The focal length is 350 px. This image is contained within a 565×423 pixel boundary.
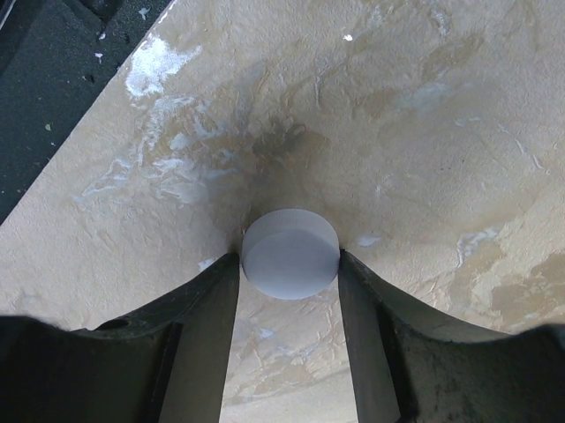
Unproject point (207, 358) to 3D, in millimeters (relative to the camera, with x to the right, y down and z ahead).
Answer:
(-22, 39, 95)

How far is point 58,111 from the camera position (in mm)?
114

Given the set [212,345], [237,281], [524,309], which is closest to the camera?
[212,345]

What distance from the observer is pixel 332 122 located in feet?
0.38

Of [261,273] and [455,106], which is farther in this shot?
[261,273]

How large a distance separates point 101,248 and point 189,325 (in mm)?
91

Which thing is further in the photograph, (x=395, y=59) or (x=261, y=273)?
(x=261, y=273)

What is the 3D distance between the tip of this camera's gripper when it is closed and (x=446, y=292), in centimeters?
7.9

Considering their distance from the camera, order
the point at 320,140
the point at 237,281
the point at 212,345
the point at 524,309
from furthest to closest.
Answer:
the point at 524,309
the point at 237,281
the point at 320,140
the point at 212,345

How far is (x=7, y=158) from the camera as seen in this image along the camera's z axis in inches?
4.84

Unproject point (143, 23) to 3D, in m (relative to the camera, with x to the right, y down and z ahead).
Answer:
(-0.043, -0.057, 0.101)

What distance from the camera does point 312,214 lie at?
13.6cm

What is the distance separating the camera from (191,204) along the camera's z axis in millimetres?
135

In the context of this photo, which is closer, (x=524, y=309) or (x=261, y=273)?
(x=261, y=273)

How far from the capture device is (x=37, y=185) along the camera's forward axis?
0.13 meters

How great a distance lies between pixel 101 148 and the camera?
0.397 feet

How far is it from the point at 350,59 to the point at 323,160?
35 millimetres

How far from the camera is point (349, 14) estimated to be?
9.9 centimetres

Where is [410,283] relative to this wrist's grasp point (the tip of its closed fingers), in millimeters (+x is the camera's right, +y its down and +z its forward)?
(57, 13, 11)

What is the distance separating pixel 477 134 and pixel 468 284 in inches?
2.98

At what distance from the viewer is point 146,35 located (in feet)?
0.33

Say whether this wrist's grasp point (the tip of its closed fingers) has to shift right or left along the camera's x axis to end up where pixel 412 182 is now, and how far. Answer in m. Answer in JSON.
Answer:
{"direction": "right", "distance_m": 0.048}

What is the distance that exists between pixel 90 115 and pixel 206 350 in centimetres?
8.5

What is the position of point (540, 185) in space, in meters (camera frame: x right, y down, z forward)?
(0.096, -0.012, 0.131)

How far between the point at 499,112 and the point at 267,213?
88 mm

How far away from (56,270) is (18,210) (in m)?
0.03

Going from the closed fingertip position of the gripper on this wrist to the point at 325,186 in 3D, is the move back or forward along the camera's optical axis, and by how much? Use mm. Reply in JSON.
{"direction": "back", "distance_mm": 19}
